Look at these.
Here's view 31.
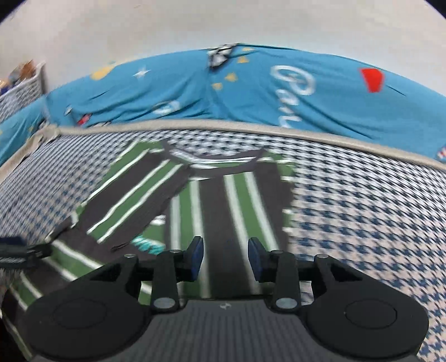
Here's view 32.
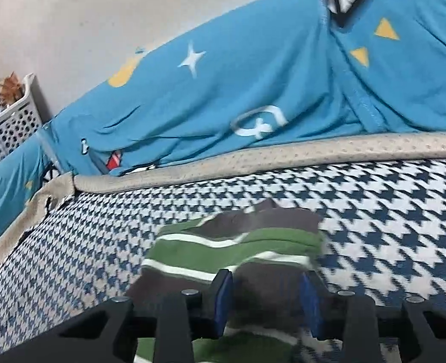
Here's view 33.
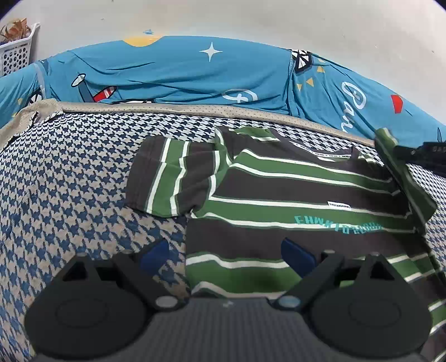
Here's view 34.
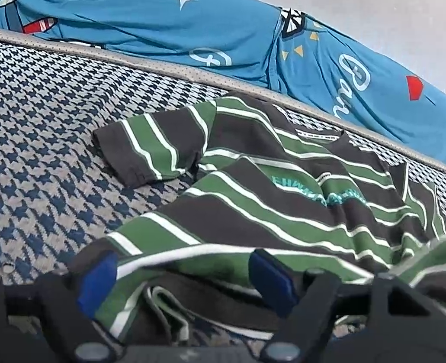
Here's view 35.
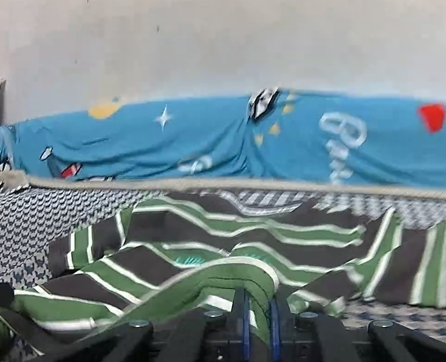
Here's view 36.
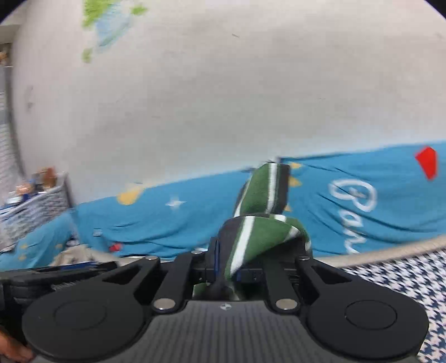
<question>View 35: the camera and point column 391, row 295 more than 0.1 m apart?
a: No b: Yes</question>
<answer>b</answer>
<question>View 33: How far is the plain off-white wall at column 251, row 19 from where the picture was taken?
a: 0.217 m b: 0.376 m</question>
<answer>b</answer>
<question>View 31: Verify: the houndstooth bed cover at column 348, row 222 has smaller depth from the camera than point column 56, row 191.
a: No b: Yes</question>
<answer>b</answer>
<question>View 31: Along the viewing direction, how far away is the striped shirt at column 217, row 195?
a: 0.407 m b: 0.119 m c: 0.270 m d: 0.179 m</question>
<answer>c</answer>
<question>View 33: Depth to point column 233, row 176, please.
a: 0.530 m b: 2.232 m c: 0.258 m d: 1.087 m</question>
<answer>c</answer>
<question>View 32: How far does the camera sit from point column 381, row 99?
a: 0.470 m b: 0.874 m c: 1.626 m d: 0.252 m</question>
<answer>d</answer>
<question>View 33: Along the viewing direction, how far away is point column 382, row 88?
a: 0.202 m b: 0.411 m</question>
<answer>b</answer>
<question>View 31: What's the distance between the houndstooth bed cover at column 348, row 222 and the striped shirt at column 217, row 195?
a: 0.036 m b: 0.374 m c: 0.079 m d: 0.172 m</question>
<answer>d</answer>
